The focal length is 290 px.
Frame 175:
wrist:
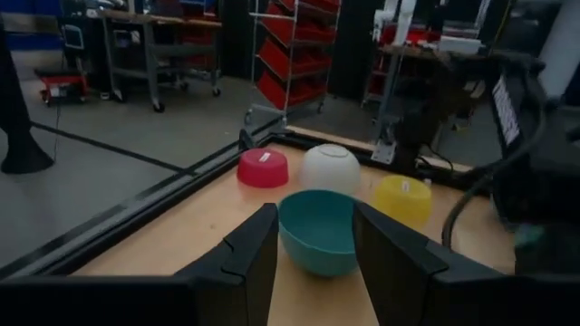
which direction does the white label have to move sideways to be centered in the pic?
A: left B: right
A: left
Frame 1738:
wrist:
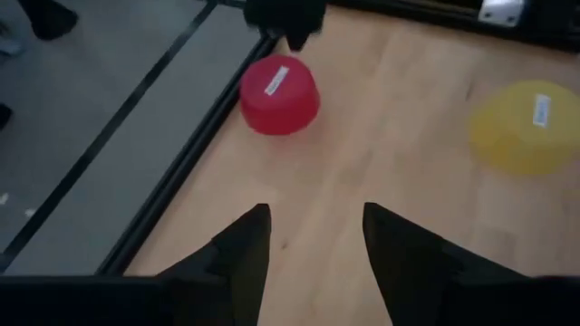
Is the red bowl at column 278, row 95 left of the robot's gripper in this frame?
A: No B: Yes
B: Yes
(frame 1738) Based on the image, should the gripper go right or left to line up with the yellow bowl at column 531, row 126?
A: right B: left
A: right
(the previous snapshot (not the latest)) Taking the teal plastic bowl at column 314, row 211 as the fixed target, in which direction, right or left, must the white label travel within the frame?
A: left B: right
A: left
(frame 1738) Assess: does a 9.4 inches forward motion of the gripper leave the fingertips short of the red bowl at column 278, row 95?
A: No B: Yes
B: Yes
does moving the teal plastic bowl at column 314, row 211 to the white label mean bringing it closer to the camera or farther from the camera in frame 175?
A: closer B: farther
A: closer
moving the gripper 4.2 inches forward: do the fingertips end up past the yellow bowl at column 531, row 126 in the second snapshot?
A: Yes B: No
B: No
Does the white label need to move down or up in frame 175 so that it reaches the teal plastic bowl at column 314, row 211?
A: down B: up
A: down
